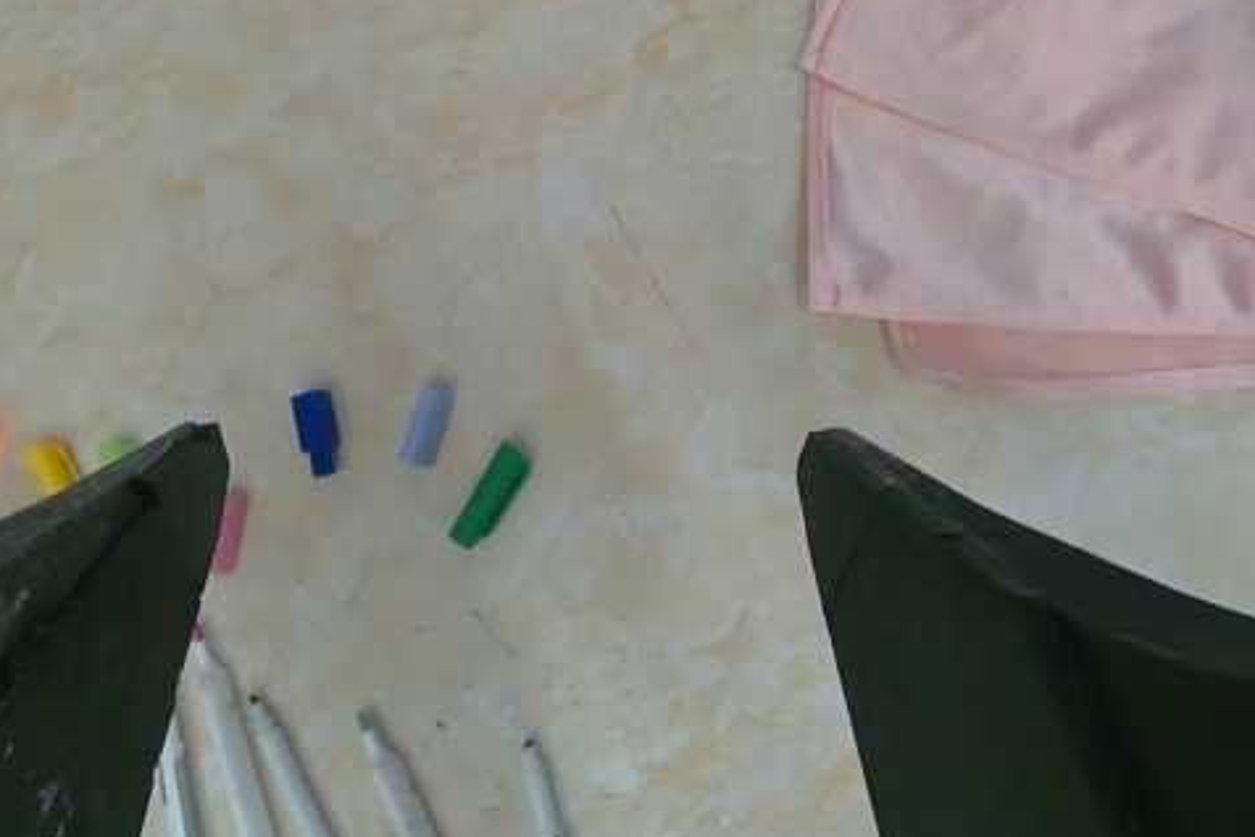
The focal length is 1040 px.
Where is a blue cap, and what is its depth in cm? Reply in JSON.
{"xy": [432, 409], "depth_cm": 39.6}
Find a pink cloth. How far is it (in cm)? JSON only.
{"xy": [1095, 56], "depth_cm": 37.2}
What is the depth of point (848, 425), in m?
0.372
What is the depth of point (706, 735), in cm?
36.3
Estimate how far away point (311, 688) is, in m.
0.393
